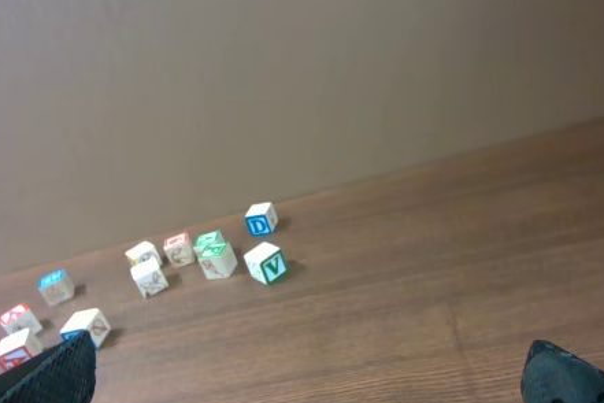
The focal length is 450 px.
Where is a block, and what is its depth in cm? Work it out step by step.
Pixel: (86, 321)
Opposite edges: (69, 321), (108, 332)
Size in the image = sqrt((108 - 69)^2 + (332 - 321)^2) = 41 px
Real size ≈ 4.0 cm
Depth = focal length * real size / size in the image = 450 * 4.0 / 41 = 43.9 cm
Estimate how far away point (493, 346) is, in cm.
30.9
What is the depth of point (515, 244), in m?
0.40
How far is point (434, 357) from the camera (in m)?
0.32
